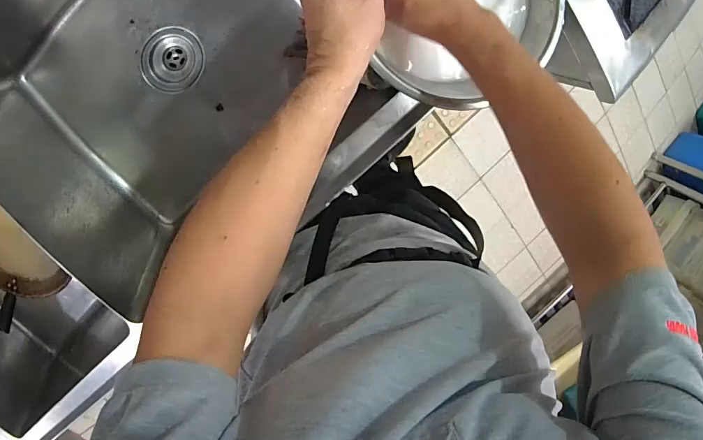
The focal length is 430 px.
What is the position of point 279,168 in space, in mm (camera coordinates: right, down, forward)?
(-52, -37, 308)

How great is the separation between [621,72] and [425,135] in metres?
0.926

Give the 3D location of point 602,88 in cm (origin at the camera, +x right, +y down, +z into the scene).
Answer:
(43.1, -20.7, 61.5)

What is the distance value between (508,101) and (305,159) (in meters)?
0.170

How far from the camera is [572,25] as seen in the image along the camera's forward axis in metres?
0.562

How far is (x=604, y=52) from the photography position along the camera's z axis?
560mm

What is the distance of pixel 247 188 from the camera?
0.964 feet

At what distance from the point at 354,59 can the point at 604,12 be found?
491 millimetres

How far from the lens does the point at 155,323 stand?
263 mm

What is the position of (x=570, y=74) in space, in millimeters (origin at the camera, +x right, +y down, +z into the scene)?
(393, -244, 658)

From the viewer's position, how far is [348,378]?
0.845 ft

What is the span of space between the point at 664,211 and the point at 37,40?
240.0 centimetres

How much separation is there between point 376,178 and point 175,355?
1.121 m

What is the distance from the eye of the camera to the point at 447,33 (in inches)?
13.51

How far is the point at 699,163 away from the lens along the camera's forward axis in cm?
182.3

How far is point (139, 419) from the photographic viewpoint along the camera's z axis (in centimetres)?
20.8

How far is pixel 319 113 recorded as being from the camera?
1.062 feet

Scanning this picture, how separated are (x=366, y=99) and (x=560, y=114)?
0.340 metres
